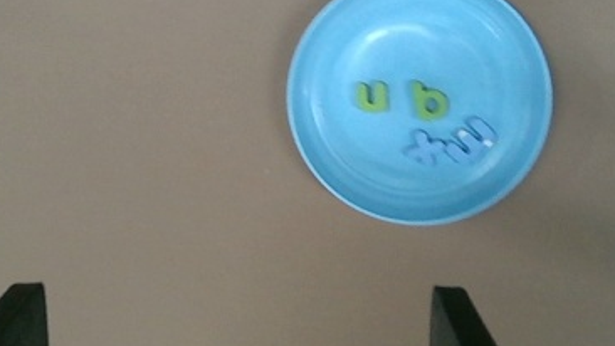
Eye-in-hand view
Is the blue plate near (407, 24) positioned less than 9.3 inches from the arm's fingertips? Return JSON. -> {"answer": false}
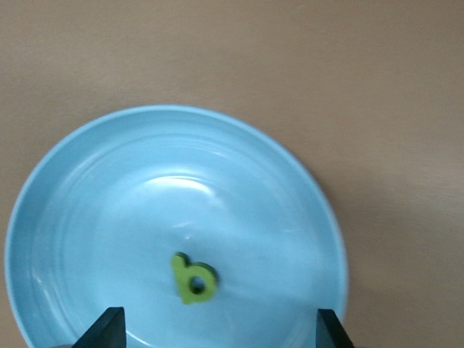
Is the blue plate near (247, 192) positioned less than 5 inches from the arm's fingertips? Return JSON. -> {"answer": true}
